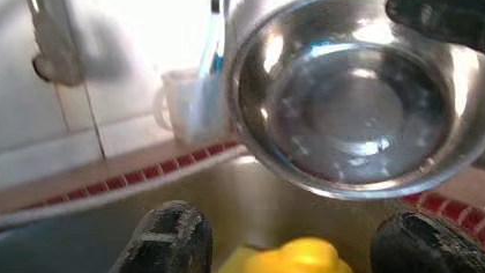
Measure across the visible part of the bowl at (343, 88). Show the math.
Physical size ≈ 14.4 cm
Opposite edges: (256, 27), (459, 170)
Apparent size = √((459 − 256)² + (170 − 27)²) = 248 px
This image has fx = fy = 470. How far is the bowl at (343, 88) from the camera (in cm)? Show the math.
Distance from the camera = focal length × physical size / apparent size = 470 × 14.4 / 248 = 27.3 cm
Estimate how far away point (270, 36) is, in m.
0.29
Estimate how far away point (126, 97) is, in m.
0.52
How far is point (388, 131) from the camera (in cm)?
27.4
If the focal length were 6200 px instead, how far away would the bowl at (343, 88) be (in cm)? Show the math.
Distance from the camera = focal length × physical size / apparent size = 6200 × 14.4 / 248 = 360.0 cm
